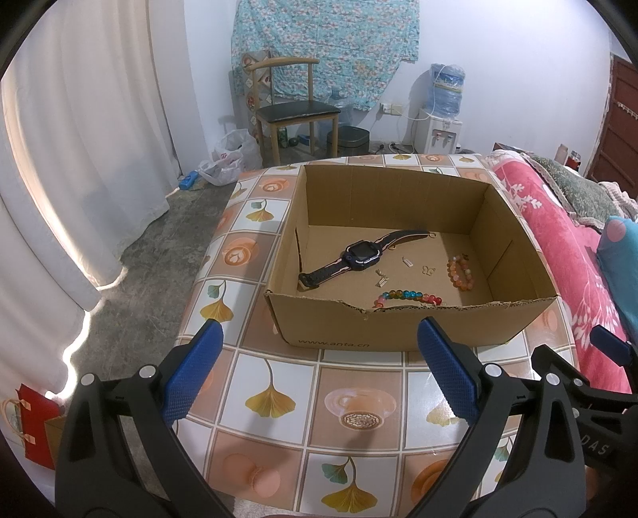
Q: Taking 200 millimeters as the threshold, is the dark watch @ (359, 257) beyond it from the camera? Return a boolean.
A: true
Q: Tell me the distance from the viewpoint to the wooden chair @ (291, 107).
A: approximately 1227 millimeters
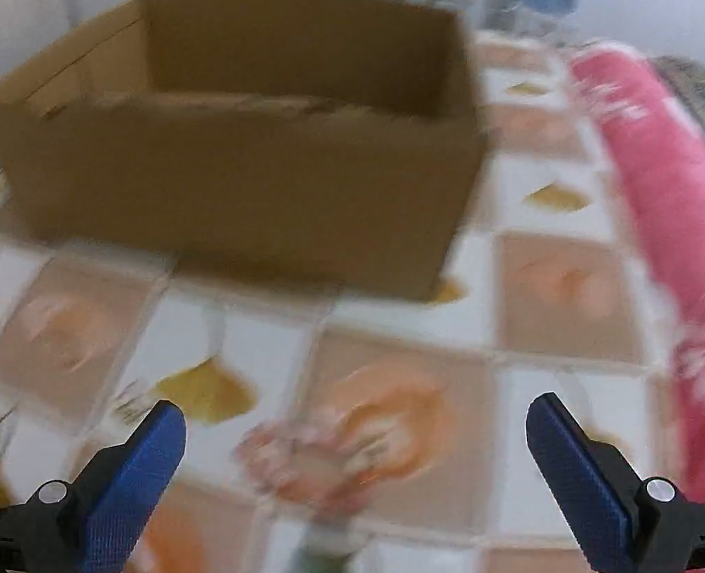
Q: Taking 500 millimeters as the threshold, is the spot at pixel (170, 3) beyond it from the camera? Return a boolean.
A: false
Q: Tell me the distance from the viewpoint to the spot at pixel (248, 400).
A: approximately 197 millimeters
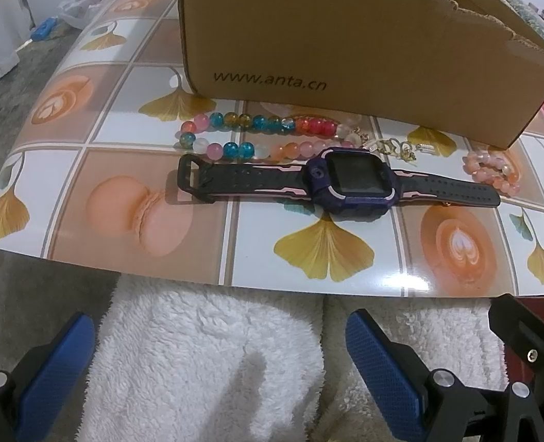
Q: Taking 100 millimeters as the threshold, is the white fleecy blanket @ (198, 394) beyond it from the camera? Return a boolean.
A: true
Q: Tell me the distance from the viewpoint to the spot at pixel (295, 101).
A: approximately 215 millimeters
